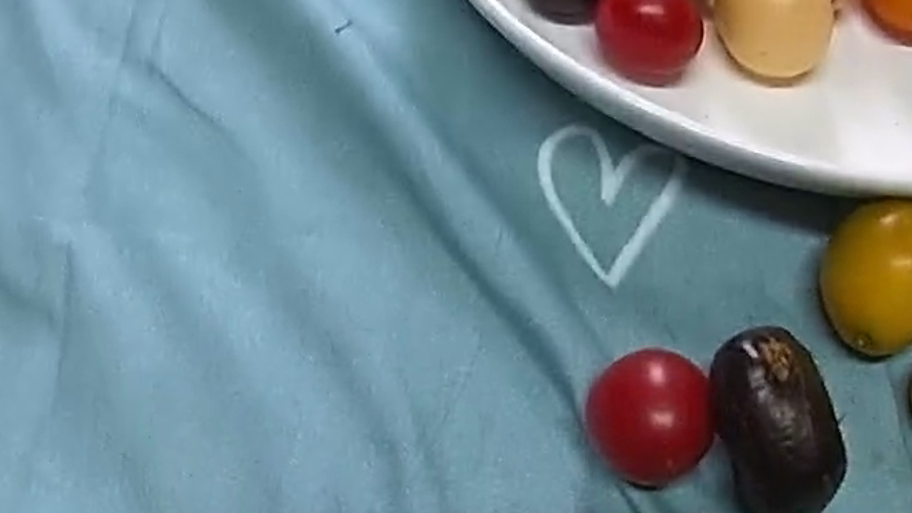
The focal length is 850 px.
Prompt: After mirroring the image left-to-right, is the red tomato at (651, 425) on the right or left side?
Response: left

Prompt: If the red tomato at (651, 425) were shoved to the left across the picture, would it head toward the edge or the middle?
Response: the middle

